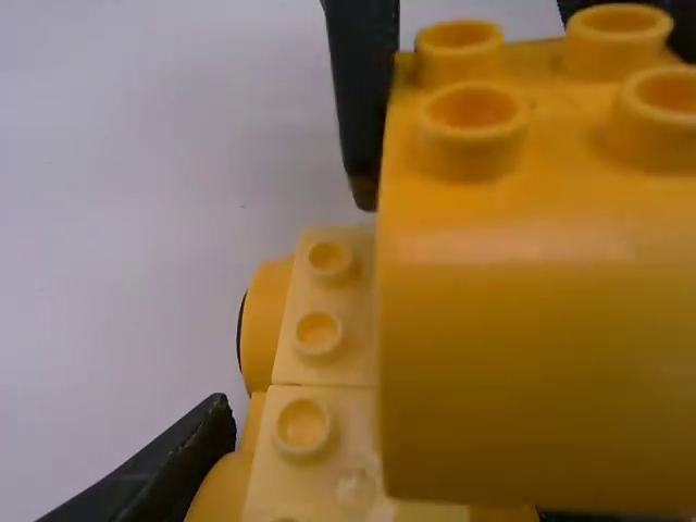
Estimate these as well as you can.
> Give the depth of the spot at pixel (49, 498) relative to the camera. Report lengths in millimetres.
96 mm.
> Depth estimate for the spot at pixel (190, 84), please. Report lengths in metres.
0.21 m.
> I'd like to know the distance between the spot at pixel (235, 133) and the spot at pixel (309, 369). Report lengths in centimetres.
14 cm.
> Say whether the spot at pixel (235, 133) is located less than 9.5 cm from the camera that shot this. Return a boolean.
False
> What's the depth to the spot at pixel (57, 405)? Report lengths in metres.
0.11 m.
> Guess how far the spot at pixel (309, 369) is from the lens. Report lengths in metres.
0.07 m.
